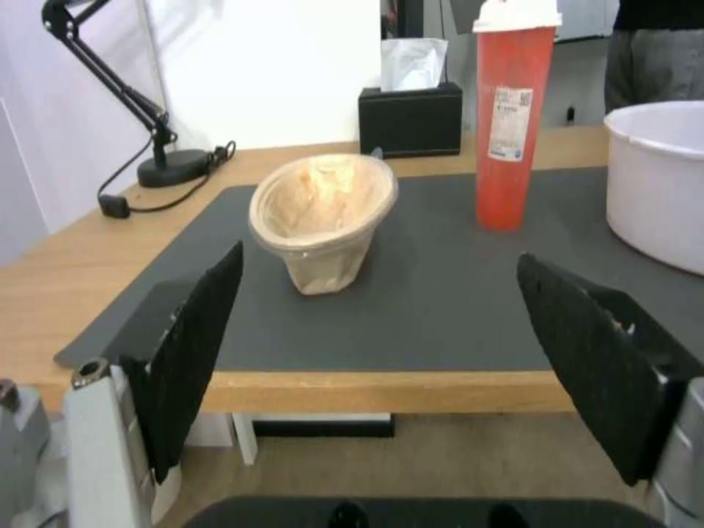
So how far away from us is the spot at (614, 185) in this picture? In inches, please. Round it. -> 15 inches.
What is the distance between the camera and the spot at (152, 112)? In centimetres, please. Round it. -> 70 centimetres.
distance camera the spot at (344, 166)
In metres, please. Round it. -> 0.45 metres.
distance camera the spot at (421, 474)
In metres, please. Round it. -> 1.08 metres.
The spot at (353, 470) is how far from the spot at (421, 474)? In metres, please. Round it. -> 0.21 metres.
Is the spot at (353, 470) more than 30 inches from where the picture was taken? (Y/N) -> Y.
